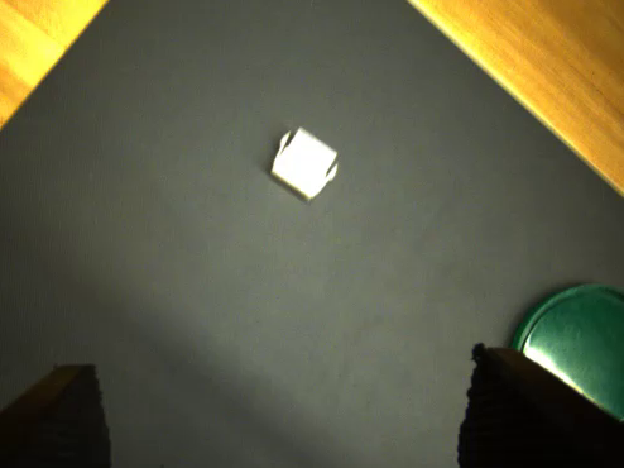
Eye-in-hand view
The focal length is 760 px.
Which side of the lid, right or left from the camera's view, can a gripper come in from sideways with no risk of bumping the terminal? right
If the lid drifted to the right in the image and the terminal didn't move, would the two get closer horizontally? no
